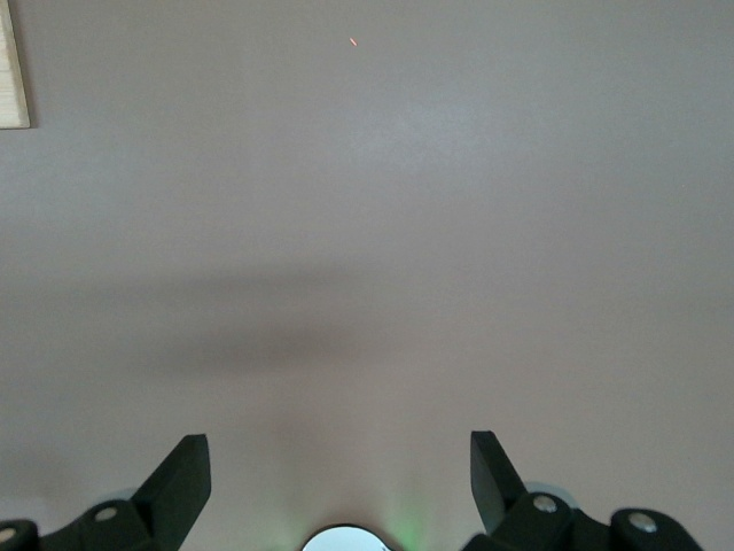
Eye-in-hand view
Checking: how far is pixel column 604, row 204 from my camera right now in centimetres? Its depth is about 59.5 cm.
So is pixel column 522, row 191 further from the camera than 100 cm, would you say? no
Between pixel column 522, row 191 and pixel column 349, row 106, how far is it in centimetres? 25.3 cm or so.
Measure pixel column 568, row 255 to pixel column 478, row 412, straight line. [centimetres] 25.8 cm or so.
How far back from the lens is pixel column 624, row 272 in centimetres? 61.3 cm, roughly.
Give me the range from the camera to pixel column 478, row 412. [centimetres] That's 64.9 cm.
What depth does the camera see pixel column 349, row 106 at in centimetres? 56.5 cm, roughly.
